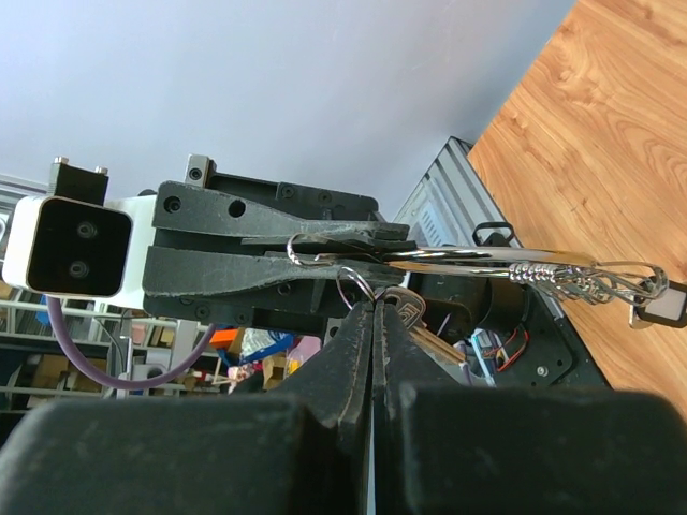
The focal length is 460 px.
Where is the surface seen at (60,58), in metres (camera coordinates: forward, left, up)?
(0.564, 0.335, 0.237)

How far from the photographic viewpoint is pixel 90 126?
2.062ft

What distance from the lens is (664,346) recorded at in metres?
0.368

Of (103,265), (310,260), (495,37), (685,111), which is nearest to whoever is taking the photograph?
(310,260)

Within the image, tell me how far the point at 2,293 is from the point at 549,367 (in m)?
4.635

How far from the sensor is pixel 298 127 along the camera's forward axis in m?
0.671

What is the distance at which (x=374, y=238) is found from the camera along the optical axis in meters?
0.153

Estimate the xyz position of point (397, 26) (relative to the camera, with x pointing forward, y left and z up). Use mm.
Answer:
(586, -70, 298)

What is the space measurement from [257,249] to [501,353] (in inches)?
16.03

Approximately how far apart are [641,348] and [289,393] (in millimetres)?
416

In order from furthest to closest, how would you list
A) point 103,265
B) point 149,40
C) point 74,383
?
point 74,383, point 149,40, point 103,265

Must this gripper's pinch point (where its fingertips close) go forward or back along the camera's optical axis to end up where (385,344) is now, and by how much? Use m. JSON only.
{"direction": "back", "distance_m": 0.049}

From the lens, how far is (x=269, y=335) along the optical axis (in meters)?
0.842

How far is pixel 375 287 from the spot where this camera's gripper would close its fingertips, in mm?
22

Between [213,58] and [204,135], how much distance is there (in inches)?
4.44

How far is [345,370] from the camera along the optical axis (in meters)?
0.088

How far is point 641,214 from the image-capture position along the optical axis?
0.410m

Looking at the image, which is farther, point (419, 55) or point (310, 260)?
point (419, 55)

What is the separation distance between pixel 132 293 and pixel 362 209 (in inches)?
4.59

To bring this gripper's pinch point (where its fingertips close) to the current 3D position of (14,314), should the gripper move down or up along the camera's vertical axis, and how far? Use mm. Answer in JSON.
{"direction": "down", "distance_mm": 458}

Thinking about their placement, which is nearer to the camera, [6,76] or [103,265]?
[103,265]

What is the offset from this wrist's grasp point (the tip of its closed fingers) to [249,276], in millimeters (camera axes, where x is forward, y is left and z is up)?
(43, 43, 9)

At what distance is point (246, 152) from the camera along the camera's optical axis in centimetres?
69.0

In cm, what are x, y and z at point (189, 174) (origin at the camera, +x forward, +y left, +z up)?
(22.1, 7.2, 3.9)

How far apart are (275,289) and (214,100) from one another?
49.3cm

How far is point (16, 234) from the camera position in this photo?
0.683 ft

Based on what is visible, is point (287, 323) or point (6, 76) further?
point (6, 76)
